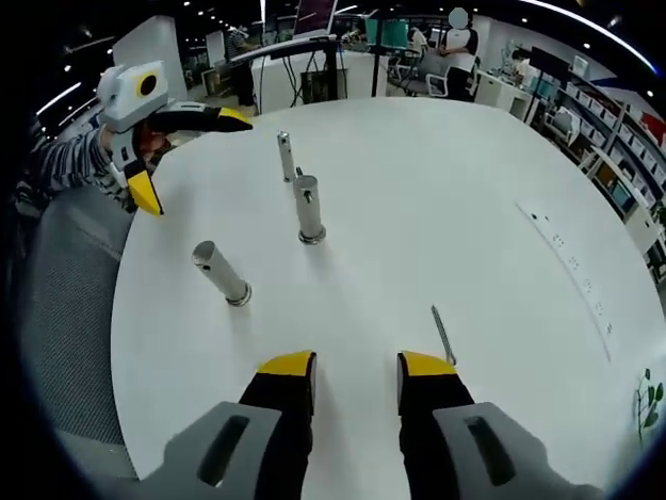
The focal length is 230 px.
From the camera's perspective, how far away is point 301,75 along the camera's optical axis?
4.656ft

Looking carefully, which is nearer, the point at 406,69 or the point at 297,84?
the point at 297,84

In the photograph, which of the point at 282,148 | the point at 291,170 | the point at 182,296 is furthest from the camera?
the point at 291,170

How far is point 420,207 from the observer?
0.239 m

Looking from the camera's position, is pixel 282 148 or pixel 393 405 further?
pixel 282 148

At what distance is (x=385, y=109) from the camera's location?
0.436 metres

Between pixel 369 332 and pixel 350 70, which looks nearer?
pixel 369 332

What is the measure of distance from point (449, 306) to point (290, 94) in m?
1.978

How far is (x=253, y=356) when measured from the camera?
0.153 metres

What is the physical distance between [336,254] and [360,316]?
0.062 m

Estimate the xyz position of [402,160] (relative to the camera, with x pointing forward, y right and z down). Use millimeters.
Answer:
(298, 99, -130)

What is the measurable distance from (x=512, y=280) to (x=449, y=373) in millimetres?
172

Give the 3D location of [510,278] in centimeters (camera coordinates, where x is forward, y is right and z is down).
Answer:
(17.8, 18.2, 2.9)

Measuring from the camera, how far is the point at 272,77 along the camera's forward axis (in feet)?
4.604

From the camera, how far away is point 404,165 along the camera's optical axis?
289 mm

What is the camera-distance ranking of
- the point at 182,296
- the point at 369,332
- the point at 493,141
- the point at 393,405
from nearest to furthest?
the point at 393,405 < the point at 369,332 < the point at 182,296 < the point at 493,141

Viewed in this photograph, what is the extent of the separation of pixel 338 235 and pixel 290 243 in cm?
4.7

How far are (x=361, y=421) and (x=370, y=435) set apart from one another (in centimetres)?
1.3

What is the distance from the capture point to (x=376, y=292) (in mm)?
181

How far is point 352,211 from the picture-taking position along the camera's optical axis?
0.777 feet

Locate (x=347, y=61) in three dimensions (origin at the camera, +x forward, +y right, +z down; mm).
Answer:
(1410, 101, -1596)

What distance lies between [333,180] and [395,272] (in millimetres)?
143

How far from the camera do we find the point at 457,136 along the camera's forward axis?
36.1 cm
